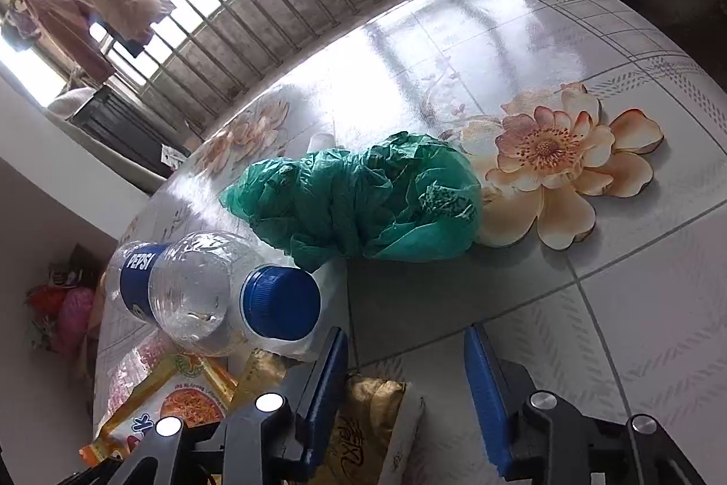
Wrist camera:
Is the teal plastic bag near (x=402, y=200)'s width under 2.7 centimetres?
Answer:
No.
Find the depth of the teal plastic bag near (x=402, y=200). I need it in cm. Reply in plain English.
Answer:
The teal plastic bag near (x=402, y=200) has a depth from the camera of 13.2 centimetres.
